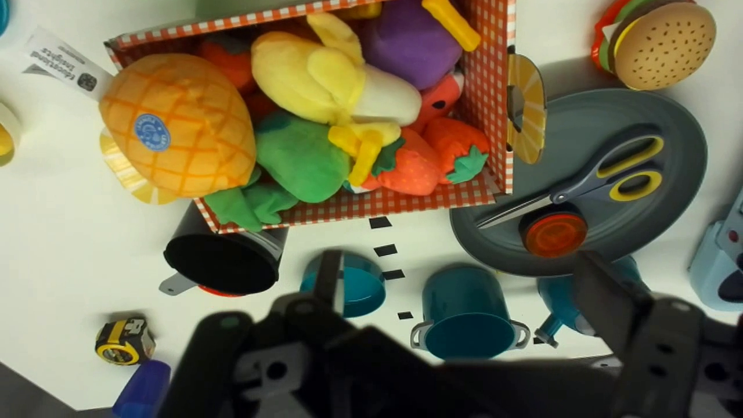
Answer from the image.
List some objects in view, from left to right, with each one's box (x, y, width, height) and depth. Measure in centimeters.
1. yellow tape measure: [95, 317, 61, 48]; 61.0 cm
2. orange pineapple plush toy: [99, 54, 156, 144]; 25.7 cm
3. red checkered box: [105, 0, 410, 233]; 33.8 cm
4. black cup: [164, 203, 124, 93]; 45.4 cm
5. green plush toy: [204, 167, 94, 65]; 31.6 cm
6. banana plush toy: [251, 13, 170, 173]; 30.1 cm
7. green plush toy: [255, 110, 96, 93]; 30.8 cm
8. blue plastic cup: [300, 253, 86, 65]; 58.7 cm
9. blue plastic cup: [410, 266, 121, 94]; 56.2 cm
10. strawberry plush toy: [423, 117, 66, 67]; 33.5 cm
11. gray oval plate: [450, 89, 257, 187]; 41.5 cm
12. scissors: [476, 125, 188, 104]; 44.5 cm
13. toy hamburger: [591, 0, 125, 90]; 31.7 cm

